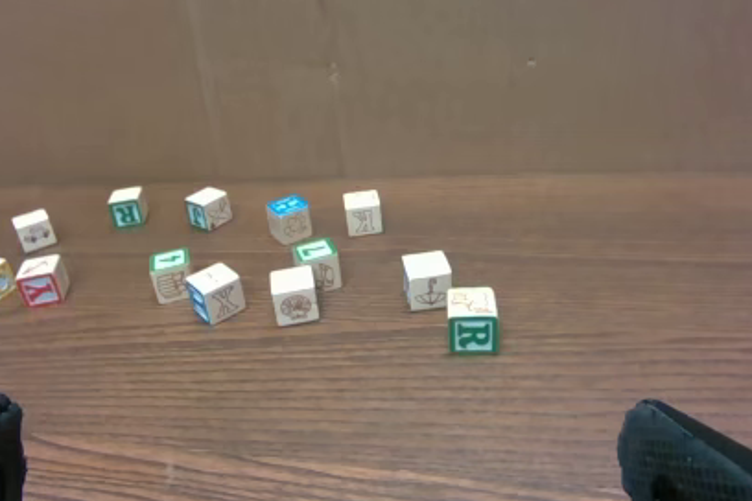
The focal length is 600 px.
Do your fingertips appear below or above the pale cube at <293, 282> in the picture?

below

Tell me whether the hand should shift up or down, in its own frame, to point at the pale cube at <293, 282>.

down

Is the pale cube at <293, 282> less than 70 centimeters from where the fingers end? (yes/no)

yes

